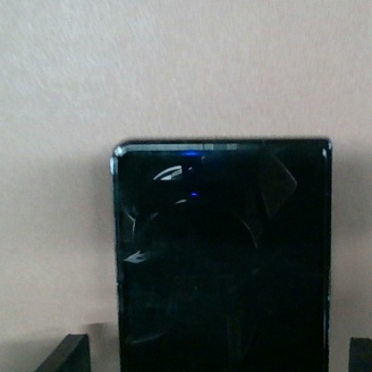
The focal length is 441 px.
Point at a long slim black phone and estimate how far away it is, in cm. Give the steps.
Pixel: (222, 289)
Edge pixels: (117, 292), (329, 292)
Size in the image = 329 − 117 = 212 px
Real size ≈ 6.8 cm
Distance = focal length × real size ÷ size in the image = 441 × 6.8 ÷ 212 = 14.1 cm
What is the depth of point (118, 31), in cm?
14.1
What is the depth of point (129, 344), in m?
0.138
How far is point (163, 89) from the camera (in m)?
0.145
